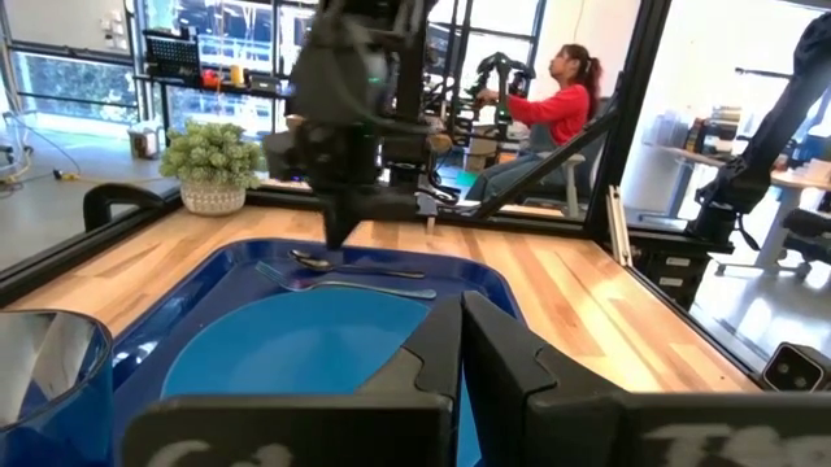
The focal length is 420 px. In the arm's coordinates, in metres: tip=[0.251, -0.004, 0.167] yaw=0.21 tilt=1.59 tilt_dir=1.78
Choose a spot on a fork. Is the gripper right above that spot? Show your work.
Fork: at (295, 286)
Where the gripper would land: below the image
Offset right in the image: about -0.132 m
Offset up in the image: about 0.337 m
Image right, in the arm's axes = (cos(yaw), sin(yaw)) = (cos(0.21), sin(0.21)) = (0.978, 0.208)
Image up, in the arm's axes = (-sin(yaw), cos(yaw)) = (-0.208, 0.978)
Move = offset right * image right + offset up * image up = -0.132 * (0.978, 0.208) + 0.337 * (-0.208, 0.978) = (-0.199, 0.302) m
Goal = tip + move = (0.251, -0.004) + (-0.199, 0.302) = (0.052, 0.298) m
Distance to move = sqrt((-0.199)^2 + 0.302^2) = 0.362 m
Lined up (within 0.02 m)? 0.362 >= 0.02, so no
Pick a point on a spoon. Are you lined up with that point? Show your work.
Spoon: at (318, 265)
Where the gripper would land: below the image
Offset right in the image: about -0.115 m
Offset up in the image: about 0.380 m
Image right, in the arm's axes = (cos(yaw), sin(yaw)) = (cos(0.21), sin(0.21)) = (0.978, 0.208)
Image up, in the arm's axes = (-sin(yaw), cos(yaw)) = (-0.208, 0.978)
Move = offset right * image right + offset up * image up = -0.115 * (0.978, 0.208) + 0.380 * (-0.208, 0.978) = (-0.192, 0.348) m
Goal = tip + move = (0.251, -0.004) + (-0.192, 0.348) = (0.059, 0.344) m
Distance to move = sqrt((-0.192)^2 + 0.348^2) = 0.397 m
Lined up (within 0.02 m)? 0.397 >= 0.02, so no
